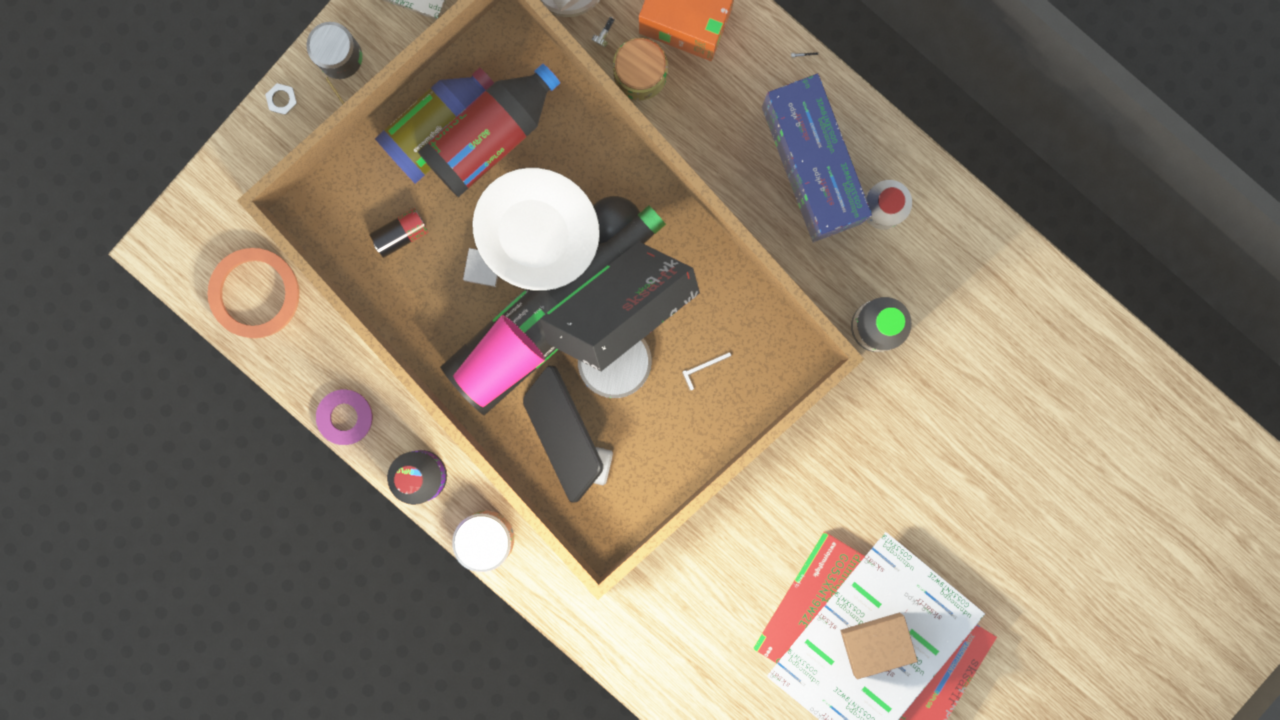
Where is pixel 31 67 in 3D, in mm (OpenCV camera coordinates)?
(-829, -398, 4665)

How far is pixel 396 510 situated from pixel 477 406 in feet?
2.612

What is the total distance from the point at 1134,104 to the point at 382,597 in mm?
1379

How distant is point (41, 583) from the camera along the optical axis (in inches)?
183.30

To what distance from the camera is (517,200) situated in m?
3.894

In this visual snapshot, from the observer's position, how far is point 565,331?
3799mm

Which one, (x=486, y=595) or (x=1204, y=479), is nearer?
(x=1204, y=479)

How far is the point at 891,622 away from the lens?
386.1cm

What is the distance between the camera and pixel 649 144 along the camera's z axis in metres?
3.912

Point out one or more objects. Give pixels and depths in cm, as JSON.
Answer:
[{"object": "box", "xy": [815, 158], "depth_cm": 379.1}, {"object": "cube", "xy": [479, 270], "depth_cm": 394.3}]

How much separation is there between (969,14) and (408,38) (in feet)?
2.221

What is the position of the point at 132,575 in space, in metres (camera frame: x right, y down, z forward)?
(-0.690, 0.293, 4.656)

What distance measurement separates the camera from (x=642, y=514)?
3976 millimetres

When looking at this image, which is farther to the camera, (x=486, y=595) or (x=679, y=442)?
(x=486, y=595)

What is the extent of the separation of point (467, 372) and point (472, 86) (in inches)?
13.54

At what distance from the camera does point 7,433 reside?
4658 millimetres

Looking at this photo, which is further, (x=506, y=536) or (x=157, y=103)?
(x=157, y=103)

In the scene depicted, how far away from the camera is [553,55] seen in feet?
13.069
